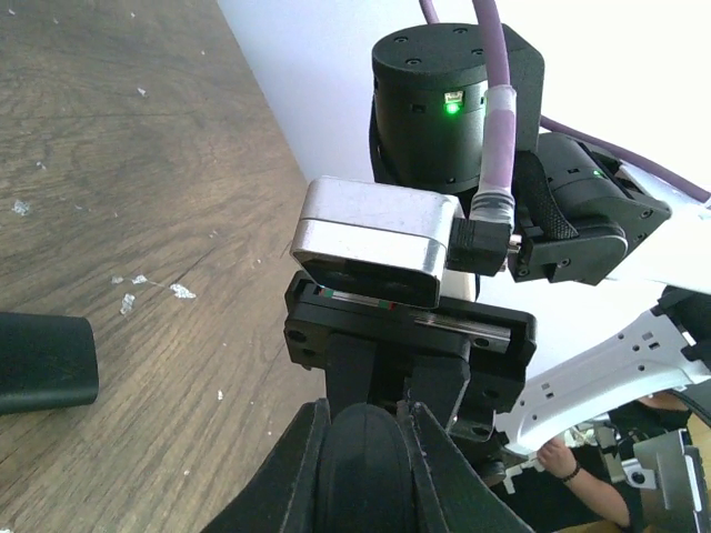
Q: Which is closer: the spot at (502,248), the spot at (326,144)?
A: The spot at (502,248)
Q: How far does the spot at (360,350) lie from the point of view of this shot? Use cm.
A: 16.2 centimeters
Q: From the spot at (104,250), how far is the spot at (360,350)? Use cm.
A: 16.4 centimeters
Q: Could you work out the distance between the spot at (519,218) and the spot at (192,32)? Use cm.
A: 42.9 centimeters
